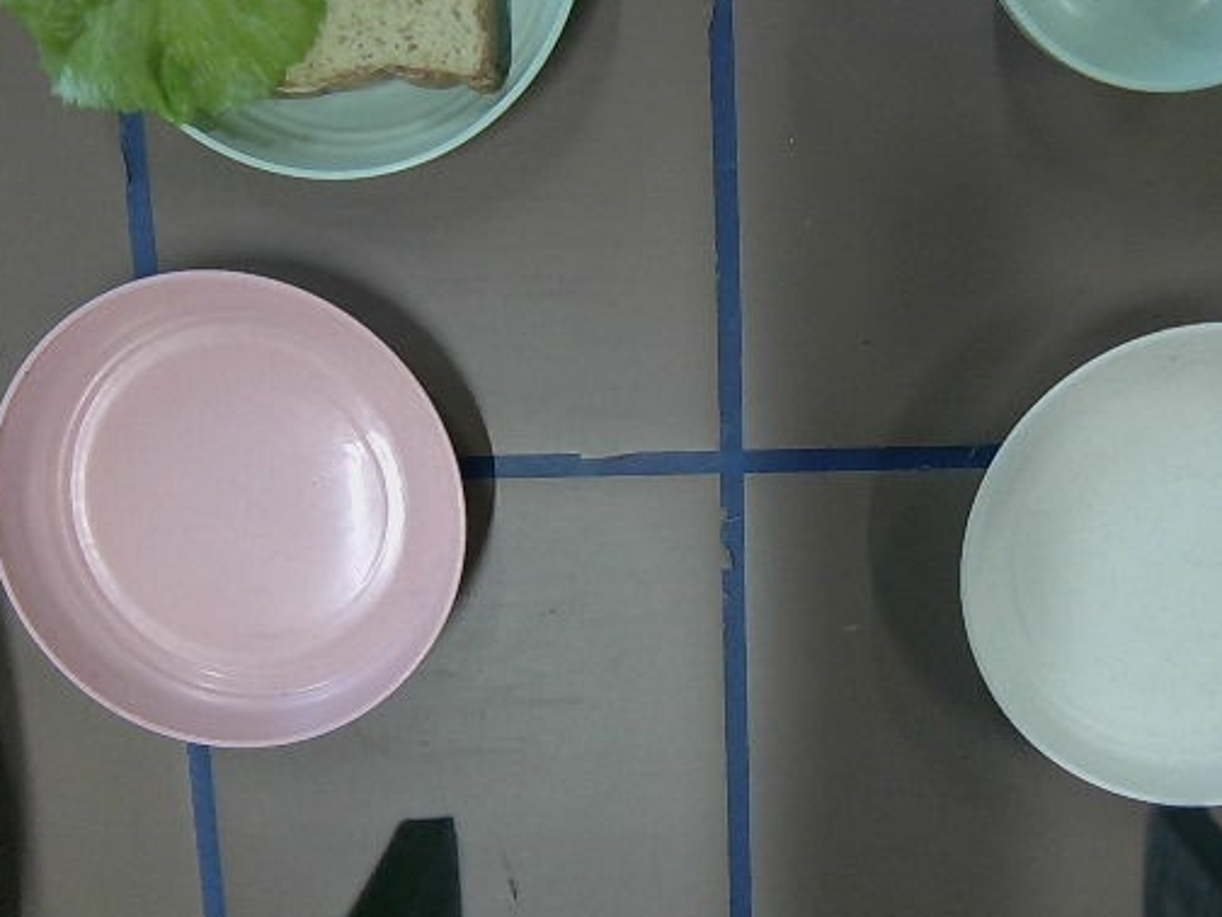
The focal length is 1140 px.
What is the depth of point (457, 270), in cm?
47.9
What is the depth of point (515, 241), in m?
0.476
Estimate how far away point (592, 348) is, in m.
0.483
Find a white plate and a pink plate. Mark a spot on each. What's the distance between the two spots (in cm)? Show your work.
White plate: at (1215, 561), depth ≈ 48.1 cm
Pink plate: at (221, 510), depth ≈ 49.4 cm
Gap across the image ≈ 42.8 cm
Depth gap = 49.4 - 48.1 = 1.3 cm
Straight-line distance = sqrt(gap across the image^2 + depth gap^2) = sqrt(42.8^2 + 1.3^2) = 42.8 cm
